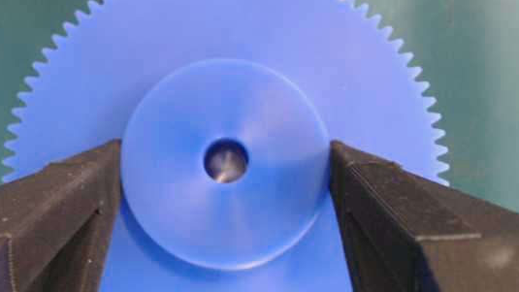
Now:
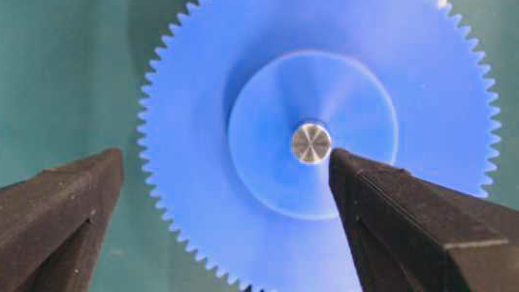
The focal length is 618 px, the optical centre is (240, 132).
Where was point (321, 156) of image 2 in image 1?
moved
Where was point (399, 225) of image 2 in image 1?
on the gripper
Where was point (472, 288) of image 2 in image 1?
on the gripper
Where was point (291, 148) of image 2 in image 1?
moved
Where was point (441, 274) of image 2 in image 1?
on the gripper
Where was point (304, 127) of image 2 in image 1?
moved
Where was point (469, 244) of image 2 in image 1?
on the gripper
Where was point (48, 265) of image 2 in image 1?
on the gripper
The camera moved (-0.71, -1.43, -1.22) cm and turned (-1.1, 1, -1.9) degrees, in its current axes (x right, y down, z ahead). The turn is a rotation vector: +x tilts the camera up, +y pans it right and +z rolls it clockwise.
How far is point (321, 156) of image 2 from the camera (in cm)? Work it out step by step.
In image 1: it moved, so can't triangulate
Estimated depth ≈ 16.0 cm
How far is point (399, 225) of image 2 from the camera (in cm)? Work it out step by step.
In image 1: it moves with the camera, so can't triangulate
Estimated depth ≈ 11.2 cm
